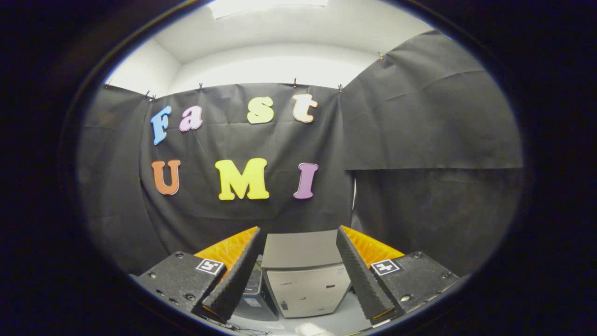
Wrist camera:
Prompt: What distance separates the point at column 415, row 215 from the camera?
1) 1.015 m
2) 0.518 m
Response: 2) 0.518 m

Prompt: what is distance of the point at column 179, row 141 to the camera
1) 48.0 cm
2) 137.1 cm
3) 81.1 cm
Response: 3) 81.1 cm

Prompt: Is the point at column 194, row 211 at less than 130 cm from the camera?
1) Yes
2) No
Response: 1) Yes

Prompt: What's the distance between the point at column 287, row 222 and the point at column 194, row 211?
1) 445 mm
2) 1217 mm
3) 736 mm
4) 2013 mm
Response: 3) 736 mm

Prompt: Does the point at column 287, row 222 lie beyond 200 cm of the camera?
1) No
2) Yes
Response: 1) No

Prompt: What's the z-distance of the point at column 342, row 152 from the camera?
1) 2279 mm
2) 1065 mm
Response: 2) 1065 mm

